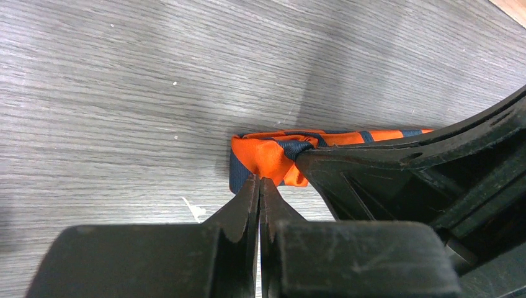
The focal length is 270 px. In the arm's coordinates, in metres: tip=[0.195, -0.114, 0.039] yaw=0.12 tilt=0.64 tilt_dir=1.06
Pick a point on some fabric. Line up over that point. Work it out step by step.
Fabric: at (265, 151)
Spot straight below the gripper: (241, 163)
Error right in the picture ≈ 0.009 m
Error up in the picture ≈ 0.013 m
Picture right, in the arm's axes = (cos(yaw), sin(yaw)) = (cos(0.12), sin(0.12)) = (0.993, 0.120)
Picture up, in the arm's axes = (-sin(yaw), cos(yaw)) = (-0.120, 0.993)
Move = error right * picture right + error up * picture up = 0.009 * (0.993, 0.120) + 0.013 * (-0.120, 0.993) = (0.007, 0.014) m
Target = tip + move = (0.195, -0.114) + (0.007, 0.014) = (0.202, -0.100) m
Length of the move = sqrt(0.007^2 + 0.014^2) = 0.016 m
Already lined up (within 0.02 m)? 0.016 < 0.02, so yes
